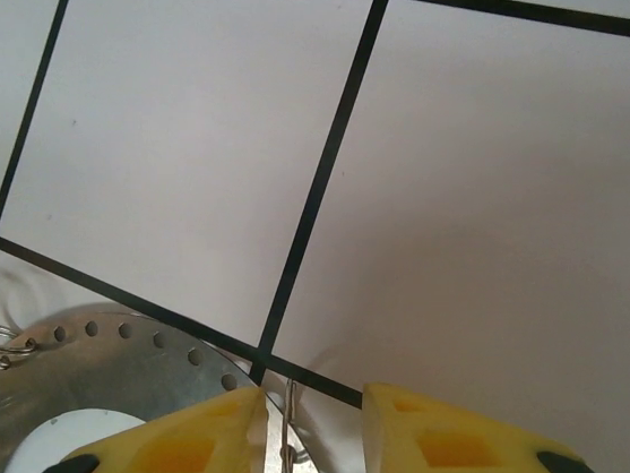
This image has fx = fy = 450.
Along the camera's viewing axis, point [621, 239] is 10 centimetres out.
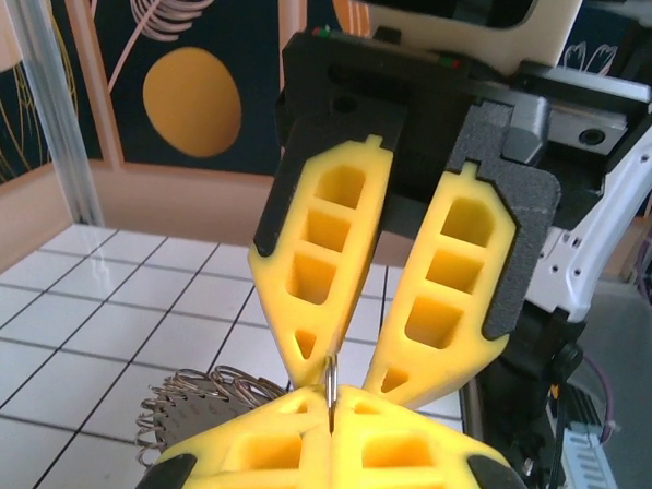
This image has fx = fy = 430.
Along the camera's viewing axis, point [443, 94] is 11 centimetres out.
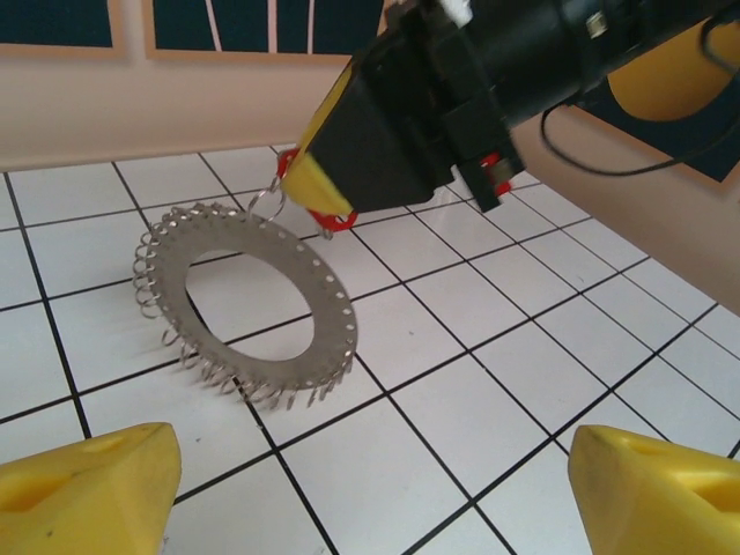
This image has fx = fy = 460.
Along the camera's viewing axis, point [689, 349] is 50 centimetres out.
